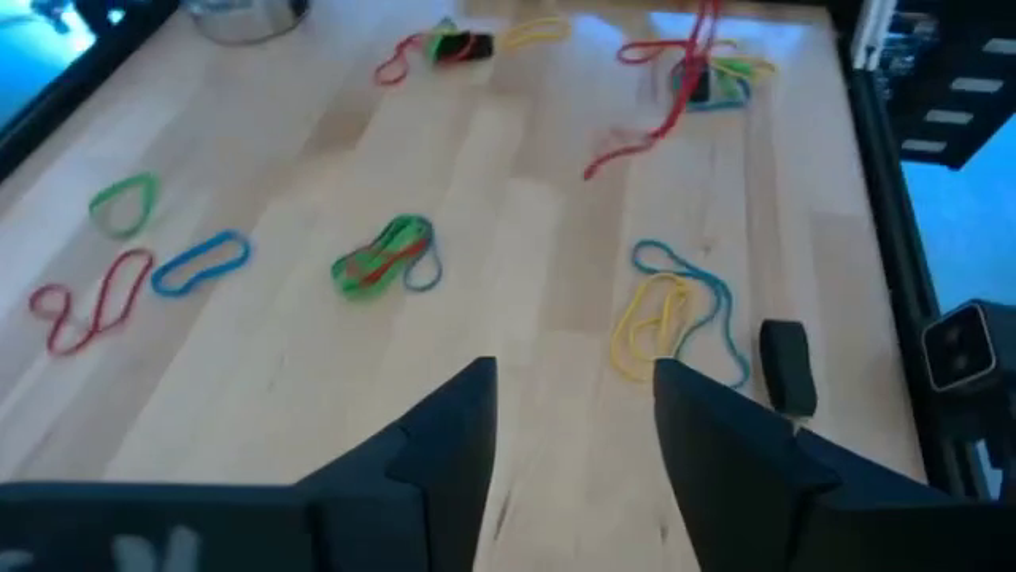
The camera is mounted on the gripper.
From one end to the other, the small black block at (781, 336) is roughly 59 millimetres.
